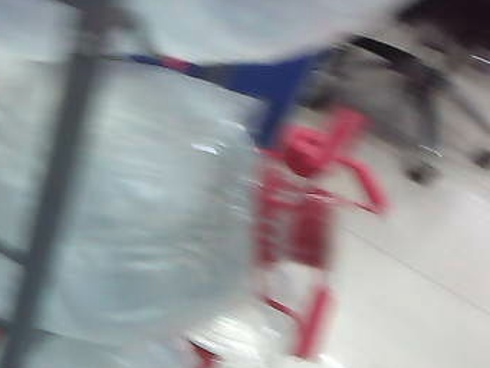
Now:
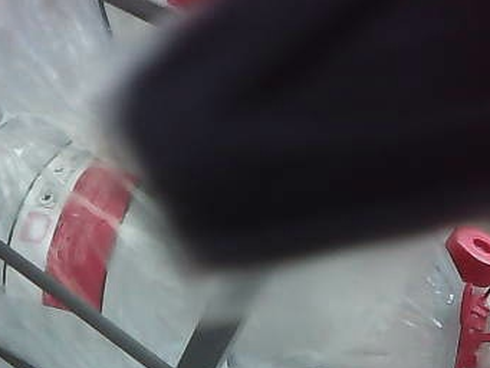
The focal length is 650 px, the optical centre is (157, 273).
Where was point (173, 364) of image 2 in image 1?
[28, 250]
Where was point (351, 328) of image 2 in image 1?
[174, 210]
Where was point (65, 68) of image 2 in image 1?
out of view
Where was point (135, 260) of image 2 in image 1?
out of view
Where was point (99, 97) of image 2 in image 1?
out of view
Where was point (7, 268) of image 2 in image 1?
out of view
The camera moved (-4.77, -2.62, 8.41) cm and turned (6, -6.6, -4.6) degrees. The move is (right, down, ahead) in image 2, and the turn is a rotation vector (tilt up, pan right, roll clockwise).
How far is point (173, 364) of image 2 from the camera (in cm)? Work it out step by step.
In image 1: (28, 250)
Lens distortion: small
Corrected for the turn = (28, 250) rotated by (-6, 6.6, 4.6) degrees = (104, 311)
Disparity in x = 104 - 173 = -69 px
Pixels from centre = 104 - 157 = -53 px
Depth = (focal length * move right - pixels from centre * move ahead) / disparity = (650 * (-4.77) - (-53) * 8.41) / (-69) = (-3100.5 - (-445.73)) / (-69) = -2654.77 / (-69) = 38.5 cm
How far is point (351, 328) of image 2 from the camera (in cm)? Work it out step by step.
In image 1: (174, 210)
Lens distortion: small
Corrected for the turn = (174, 210) rotated by (-6, 6.6, 4.6) degrees = (252, 283)
Disparity in x = 252 - 351 = -99 px
Pixels from centre = 252 - 157 = 95 px
Depth = (focal length * move right - pixels from centre * move ahead) / disparity = (650 * (-4.77) - 95 * 8.41) / (-99) = (-3100.5 - 798.95) / (-99) = -3899.45 / (-99) = 39.4 cm
